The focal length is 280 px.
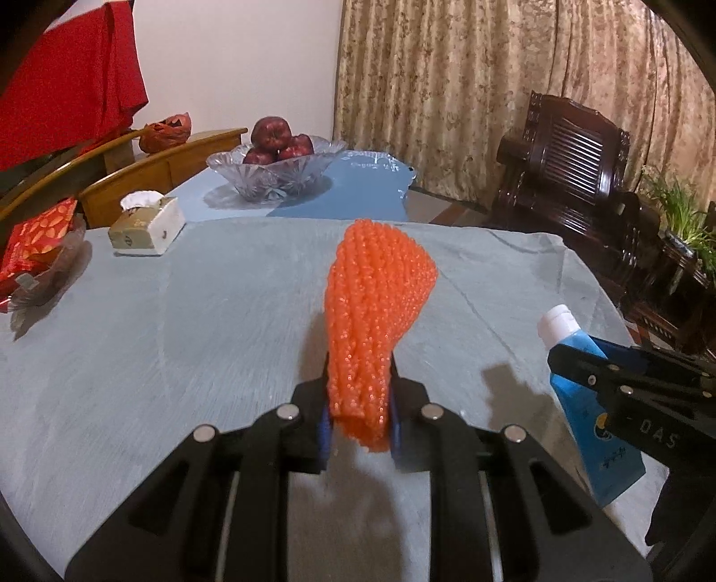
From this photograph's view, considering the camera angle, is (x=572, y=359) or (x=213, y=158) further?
(x=213, y=158)

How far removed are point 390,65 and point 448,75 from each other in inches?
18.12

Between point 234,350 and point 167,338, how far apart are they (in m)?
0.079

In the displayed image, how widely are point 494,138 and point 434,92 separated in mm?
556

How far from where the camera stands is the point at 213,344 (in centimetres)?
21.4

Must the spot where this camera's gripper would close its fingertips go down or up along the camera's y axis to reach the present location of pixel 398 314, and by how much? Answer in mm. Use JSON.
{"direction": "up", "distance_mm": 25}

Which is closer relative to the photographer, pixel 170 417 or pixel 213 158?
pixel 170 417

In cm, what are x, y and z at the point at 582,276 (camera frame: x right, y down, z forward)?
(28.8, -2.4, 26.8)

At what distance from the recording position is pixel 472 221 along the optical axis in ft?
5.435

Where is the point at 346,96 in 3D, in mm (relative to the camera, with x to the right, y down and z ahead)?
(-111, -1704, 1921)

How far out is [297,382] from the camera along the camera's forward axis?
7.60 inches

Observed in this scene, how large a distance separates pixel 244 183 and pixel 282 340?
1.099ft

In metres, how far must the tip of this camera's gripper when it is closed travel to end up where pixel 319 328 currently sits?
0.109

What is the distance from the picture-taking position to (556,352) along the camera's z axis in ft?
0.429

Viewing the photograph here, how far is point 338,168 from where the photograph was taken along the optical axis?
25.43 inches

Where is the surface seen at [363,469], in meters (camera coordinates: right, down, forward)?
(0.002, 0.108, 0.146)

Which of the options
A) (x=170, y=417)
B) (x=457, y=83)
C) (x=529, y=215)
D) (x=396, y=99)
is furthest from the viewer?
(x=396, y=99)

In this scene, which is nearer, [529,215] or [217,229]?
[217,229]

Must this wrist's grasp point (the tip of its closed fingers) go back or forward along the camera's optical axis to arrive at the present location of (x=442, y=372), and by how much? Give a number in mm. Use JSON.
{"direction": "forward", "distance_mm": 72}

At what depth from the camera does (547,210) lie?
1.010m

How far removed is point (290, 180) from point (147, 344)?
1.122 feet

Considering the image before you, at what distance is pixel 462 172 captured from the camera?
1.834 m

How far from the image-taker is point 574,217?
3.379 feet

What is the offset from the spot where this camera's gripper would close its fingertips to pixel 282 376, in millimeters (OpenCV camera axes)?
(-58, 27, 66)

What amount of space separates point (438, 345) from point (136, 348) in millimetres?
285

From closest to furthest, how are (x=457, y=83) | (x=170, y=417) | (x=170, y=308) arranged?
1. (x=170, y=417)
2. (x=170, y=308)
3. (x=457, y=83)

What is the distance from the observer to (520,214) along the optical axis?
1024mm
